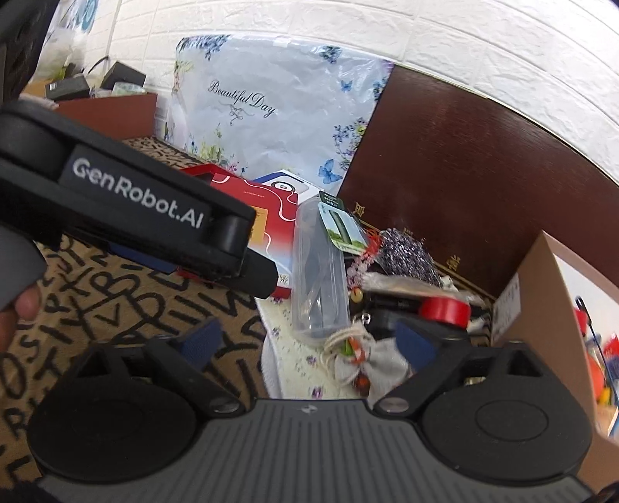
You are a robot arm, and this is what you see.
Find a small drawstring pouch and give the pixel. (364,357)
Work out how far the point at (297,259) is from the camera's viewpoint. 0.251 meters
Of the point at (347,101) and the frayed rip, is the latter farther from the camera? not in the image
